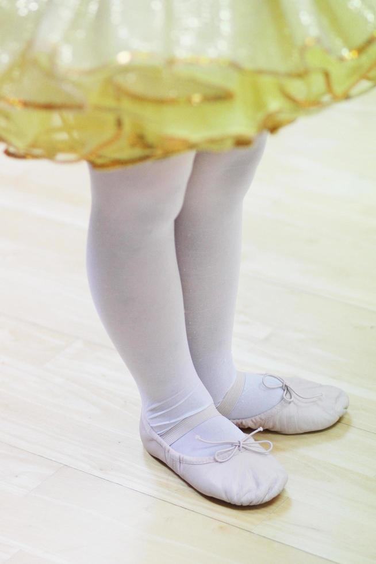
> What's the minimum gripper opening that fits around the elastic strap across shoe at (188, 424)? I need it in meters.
0.012 m
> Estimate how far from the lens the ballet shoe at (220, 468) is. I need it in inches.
43.9 in
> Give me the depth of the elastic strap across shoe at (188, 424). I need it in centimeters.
113.7 cm
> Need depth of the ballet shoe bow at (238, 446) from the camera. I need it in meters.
1.128 m
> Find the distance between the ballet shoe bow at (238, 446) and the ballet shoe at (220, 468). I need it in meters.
0.028 m
